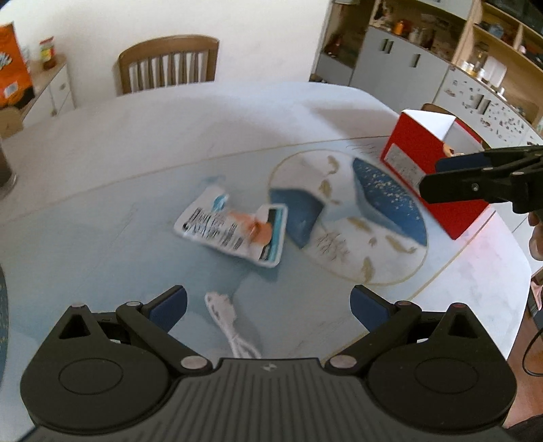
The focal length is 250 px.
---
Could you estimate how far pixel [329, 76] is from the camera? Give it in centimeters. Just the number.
267.1
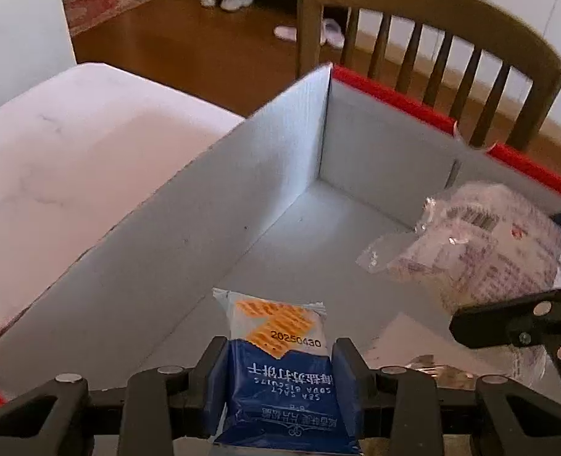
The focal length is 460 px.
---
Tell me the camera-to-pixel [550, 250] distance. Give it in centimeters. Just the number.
17.1
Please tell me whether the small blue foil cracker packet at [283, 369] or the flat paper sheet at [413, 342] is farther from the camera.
flat paper sheet
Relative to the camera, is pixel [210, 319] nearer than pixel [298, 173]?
yes
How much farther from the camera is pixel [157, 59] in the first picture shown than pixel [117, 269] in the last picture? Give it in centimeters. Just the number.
64.3
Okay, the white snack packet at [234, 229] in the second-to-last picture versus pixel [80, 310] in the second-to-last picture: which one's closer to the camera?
pixel [80, 310] in the second-to-last picture
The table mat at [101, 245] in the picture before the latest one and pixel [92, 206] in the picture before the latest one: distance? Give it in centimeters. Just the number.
6.7
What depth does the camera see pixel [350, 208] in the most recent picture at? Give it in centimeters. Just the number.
36.2
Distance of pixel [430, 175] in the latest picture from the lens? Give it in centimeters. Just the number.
30.5
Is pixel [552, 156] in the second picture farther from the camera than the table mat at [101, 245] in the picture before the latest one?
yes
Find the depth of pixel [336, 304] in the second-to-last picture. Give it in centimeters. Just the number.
24.5
